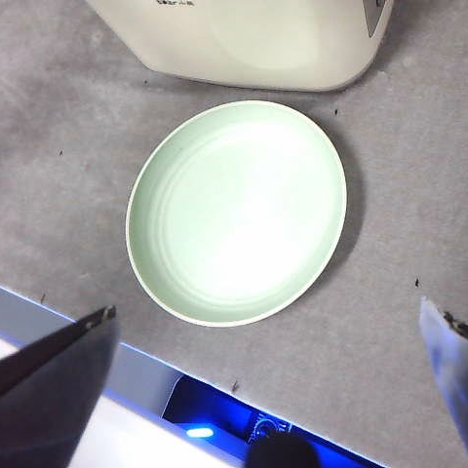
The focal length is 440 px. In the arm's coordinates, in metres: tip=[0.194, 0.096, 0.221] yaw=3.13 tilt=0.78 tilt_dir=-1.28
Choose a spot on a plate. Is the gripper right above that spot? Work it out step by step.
Plate: pixel (237, 210)
Spot straight below the gripper: (353, 367)
Offset right in the picture ~ -0.093 m
Offset up in the picture ~ 0.132 m
Picture right, in the arm's axes = (cos(yaw), sin(yaw)) = (cos(3.13), sin(3.13)) = (-1.000, 0.012)
Picture up, in the arm's axes = (-sin(yaw), cos(yaw)) = (-0.012, -1.000)
Move = offset right * picture right + offset up * picture up = -0.093 * (-1.000, 0.012) + 0.132 * (-0.012, -1.000) = (0.091, -0.133) m
Goal = tip + move = (0.194, 0.096) + (0.091, -0.133) = (0.285, -0.037) m
Distance to move = sqrt(0.091**2 + (-0.133)**2) = 0.161 m
Lined up (within 0.02 m)? 0.161 >= 0.02, so no
